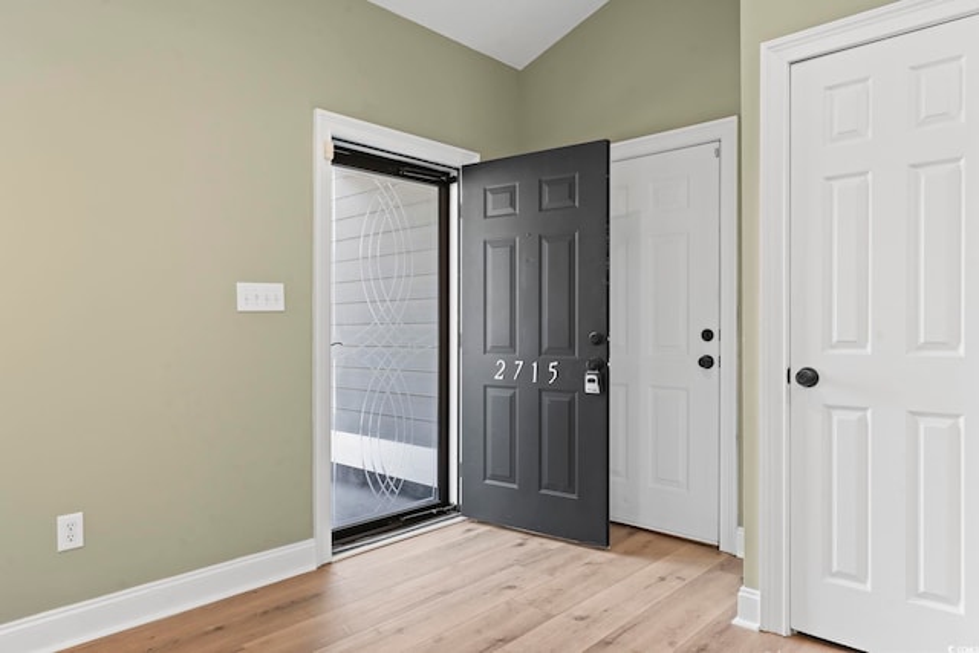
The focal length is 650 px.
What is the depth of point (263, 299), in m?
2.88
